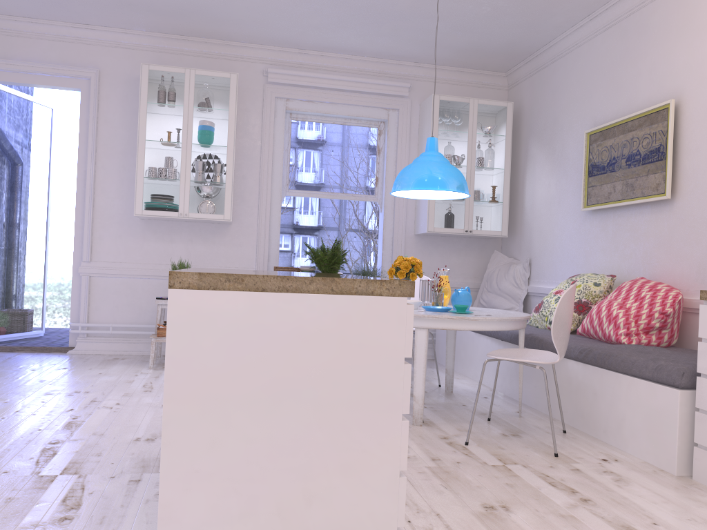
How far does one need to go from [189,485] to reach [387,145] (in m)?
4.93

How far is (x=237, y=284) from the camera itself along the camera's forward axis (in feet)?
5.22

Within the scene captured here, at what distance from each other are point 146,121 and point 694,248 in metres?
4.28

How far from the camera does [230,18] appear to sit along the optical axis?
203 inches

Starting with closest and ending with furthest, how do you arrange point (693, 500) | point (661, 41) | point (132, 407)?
point (693, 500) → point (132, 407) → point (661, 41)

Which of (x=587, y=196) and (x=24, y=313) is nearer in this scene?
(x=587, y=196)

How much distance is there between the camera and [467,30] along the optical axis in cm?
520

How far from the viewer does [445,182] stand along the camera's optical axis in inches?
161

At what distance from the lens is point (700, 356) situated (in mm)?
2705

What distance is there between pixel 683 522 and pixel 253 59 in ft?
16.6

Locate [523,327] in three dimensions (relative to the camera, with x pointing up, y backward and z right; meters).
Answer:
(-0.37, -3.67, 1.02)

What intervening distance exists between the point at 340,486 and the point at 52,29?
5343 mm

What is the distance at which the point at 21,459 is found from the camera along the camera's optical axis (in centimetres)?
259

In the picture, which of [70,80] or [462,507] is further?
[70,80]

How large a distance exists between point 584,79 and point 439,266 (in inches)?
86.4

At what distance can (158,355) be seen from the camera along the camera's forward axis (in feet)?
17.8

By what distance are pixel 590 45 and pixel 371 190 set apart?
2.38 m

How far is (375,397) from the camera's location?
5.47 ft

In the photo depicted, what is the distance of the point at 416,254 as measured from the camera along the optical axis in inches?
242

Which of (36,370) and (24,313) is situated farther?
(24,313)

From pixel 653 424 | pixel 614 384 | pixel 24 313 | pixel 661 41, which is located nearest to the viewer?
pixel 653 424

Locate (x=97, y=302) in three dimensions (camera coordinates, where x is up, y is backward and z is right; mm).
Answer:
(-340, -5536, -2319)

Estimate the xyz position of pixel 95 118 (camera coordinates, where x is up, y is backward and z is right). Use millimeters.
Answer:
(1313, -5480, -2308)
